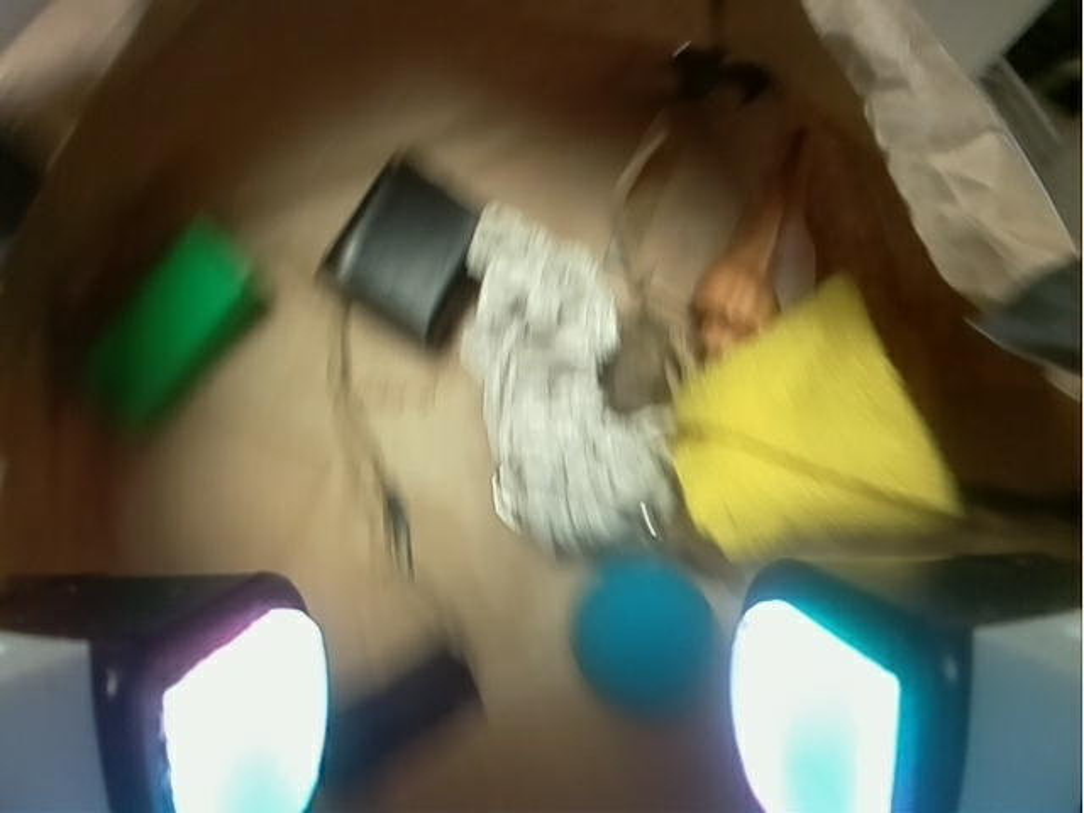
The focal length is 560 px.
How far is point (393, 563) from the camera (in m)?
0.184
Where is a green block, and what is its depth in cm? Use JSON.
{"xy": [170, 322], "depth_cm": 18.6}
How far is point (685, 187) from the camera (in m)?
0.195
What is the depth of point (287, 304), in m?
0.198
